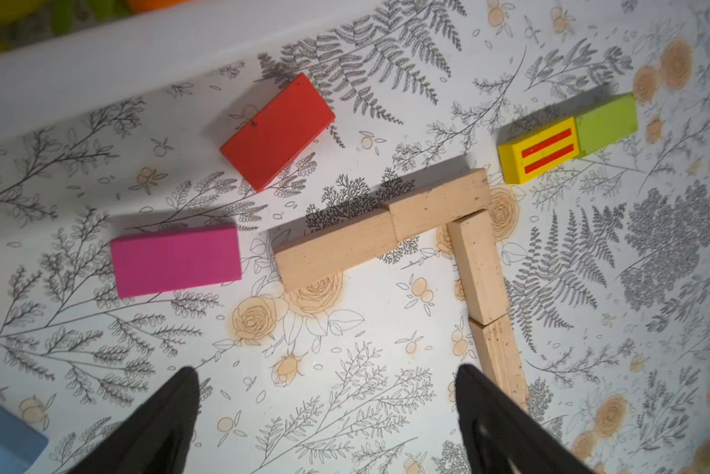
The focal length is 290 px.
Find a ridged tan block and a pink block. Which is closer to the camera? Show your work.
Ridged tan block: at (346, 244), depth ≈ 17.3 cm
Pink block: at (168, 261), depth ≈ 14.9 cm
Compare the depths: 14.9 < 17.3
Closer to the camera: pink block
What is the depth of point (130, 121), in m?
0.15
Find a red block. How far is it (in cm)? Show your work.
Position in the image: (297, 115)
Opposite edges: (239, 171), (320, 95)
Apparent size = √((320 − 239)² + (171 − 95)²) = 111 px
Physical size ≈ 5.9 cm
Distance from the camera = focal length × physical size ÷ apparent size = 290 × 5.9 ÷ 111 = 15.4 cm
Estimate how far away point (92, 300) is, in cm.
15.5
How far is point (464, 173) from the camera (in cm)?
19.8
